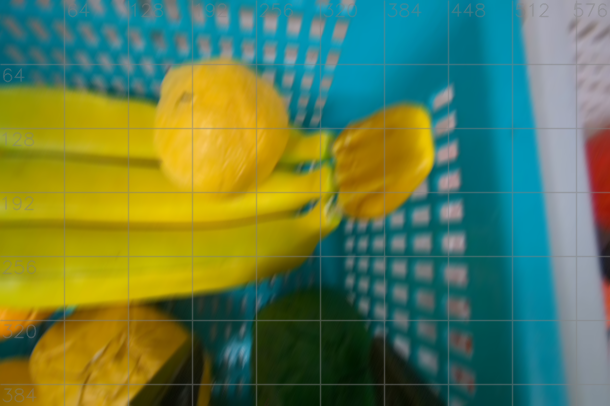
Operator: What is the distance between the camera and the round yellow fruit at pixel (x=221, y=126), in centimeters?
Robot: 8.3 centimetres
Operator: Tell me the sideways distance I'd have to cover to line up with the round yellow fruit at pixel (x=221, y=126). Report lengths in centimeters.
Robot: Left 2.1 centimetres
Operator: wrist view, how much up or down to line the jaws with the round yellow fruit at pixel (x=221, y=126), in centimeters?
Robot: Up 7.4 centimetres
